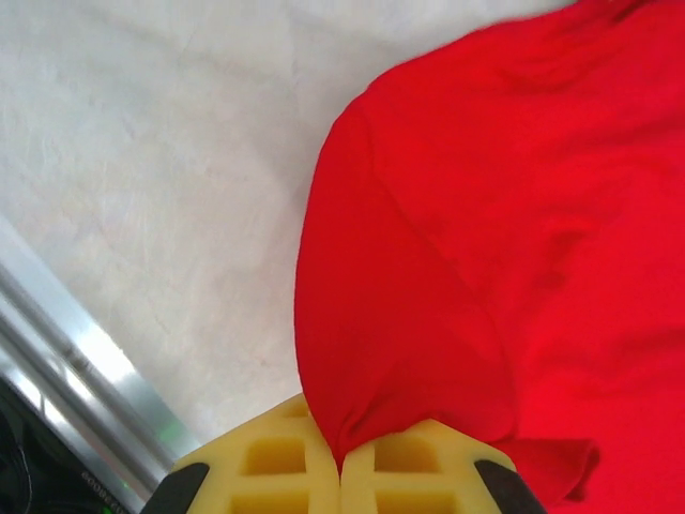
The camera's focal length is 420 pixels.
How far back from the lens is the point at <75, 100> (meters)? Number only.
0.232
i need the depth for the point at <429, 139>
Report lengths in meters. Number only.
0.242
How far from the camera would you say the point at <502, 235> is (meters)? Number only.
0.242
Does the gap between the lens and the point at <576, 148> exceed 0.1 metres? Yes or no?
yes
